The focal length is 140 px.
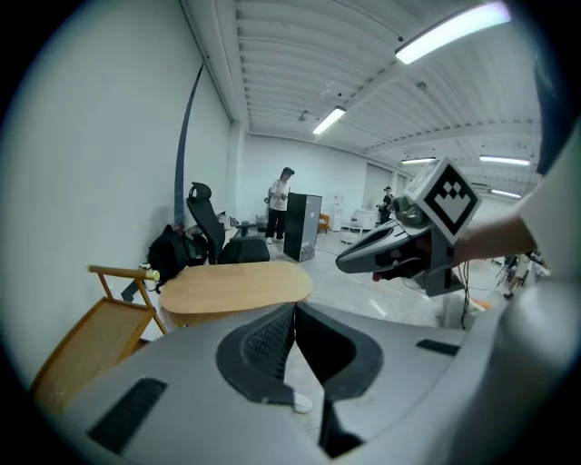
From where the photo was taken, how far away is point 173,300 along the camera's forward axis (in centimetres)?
58.8

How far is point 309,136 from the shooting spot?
11.957ft

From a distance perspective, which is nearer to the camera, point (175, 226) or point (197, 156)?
point (175, 226)

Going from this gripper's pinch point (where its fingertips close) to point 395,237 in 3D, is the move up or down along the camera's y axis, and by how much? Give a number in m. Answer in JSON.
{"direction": "up", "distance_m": 0.047}

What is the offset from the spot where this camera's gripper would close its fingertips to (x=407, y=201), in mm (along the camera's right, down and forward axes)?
(129, -91, 25)

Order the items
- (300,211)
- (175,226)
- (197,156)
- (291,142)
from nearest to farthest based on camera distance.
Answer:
(175,226), (197,156), (300,211), (291,142)

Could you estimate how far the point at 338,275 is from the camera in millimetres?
1868

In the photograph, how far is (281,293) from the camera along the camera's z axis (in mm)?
796

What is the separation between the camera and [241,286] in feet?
2.686

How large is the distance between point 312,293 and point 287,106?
137.60 inches

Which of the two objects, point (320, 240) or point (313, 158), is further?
point (313, 158)

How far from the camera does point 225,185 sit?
2698 mm

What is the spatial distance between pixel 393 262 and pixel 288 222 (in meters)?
2.143

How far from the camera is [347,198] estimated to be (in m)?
4.417

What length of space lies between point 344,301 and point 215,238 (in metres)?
1.462

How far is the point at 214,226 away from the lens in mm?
1239

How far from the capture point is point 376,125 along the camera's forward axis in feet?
8.038

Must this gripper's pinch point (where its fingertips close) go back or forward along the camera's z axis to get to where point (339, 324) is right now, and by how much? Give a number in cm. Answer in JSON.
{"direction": "back", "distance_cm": 4.6}

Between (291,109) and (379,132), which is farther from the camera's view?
(379,132)

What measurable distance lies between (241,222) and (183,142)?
2.641 m

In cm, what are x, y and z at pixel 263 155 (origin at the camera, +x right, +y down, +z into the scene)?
(-83.7, -217.8, 355.4)

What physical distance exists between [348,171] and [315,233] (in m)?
3.200

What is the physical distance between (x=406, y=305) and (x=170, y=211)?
107.77 inches

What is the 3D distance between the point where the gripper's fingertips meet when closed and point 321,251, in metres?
2.684

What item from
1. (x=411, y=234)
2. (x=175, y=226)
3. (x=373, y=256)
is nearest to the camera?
(x=411, y=234)

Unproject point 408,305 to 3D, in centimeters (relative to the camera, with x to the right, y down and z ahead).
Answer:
(136.0, 87.2, 122.0)

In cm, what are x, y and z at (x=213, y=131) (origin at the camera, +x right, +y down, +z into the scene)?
(-123.0, -156.9, 166.1)
